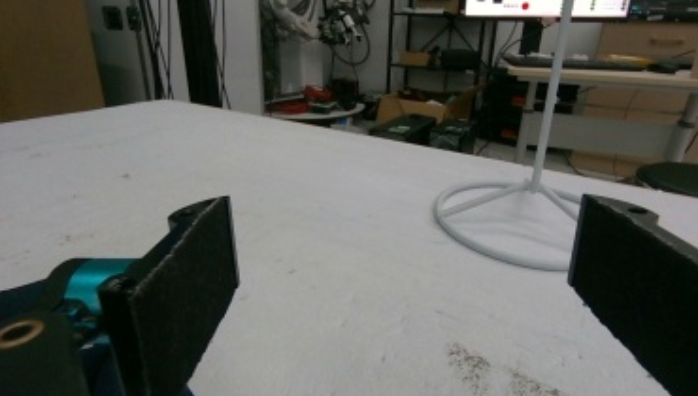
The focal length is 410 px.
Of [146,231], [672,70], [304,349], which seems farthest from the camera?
[672,70]

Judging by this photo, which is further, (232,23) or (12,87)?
(232,23)

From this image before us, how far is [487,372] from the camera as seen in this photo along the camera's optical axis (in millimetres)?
169

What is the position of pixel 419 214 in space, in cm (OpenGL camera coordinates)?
(5.3, -1.2, -30.7)

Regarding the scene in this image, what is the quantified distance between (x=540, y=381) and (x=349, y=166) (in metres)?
0.27

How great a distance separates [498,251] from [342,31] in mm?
3074

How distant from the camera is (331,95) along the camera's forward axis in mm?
3134

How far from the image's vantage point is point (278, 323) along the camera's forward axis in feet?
0.64

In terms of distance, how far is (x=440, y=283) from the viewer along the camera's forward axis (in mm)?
227

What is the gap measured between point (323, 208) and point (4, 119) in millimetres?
1855

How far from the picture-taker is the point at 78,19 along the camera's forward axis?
172.4cm

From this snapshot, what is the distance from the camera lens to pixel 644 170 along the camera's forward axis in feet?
3.53

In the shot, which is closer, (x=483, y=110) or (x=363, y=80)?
(x=483, y=110)

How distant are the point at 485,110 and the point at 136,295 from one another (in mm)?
2869

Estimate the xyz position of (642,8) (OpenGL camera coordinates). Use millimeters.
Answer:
(1073, 694, -1462)

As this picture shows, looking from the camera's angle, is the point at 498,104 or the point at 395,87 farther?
the point at 395,87

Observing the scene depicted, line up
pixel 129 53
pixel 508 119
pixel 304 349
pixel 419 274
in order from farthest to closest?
pixel 508 119, pixel 129 53, pixel 419 274, pixel 304 349

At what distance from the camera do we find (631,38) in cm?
203.1

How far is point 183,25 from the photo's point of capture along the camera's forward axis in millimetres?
1372

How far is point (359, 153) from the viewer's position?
1.447ft

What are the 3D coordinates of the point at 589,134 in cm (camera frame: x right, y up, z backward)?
(102.4, 26.9, -171.0)

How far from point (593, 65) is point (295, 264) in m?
1.48

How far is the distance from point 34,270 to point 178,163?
189mm
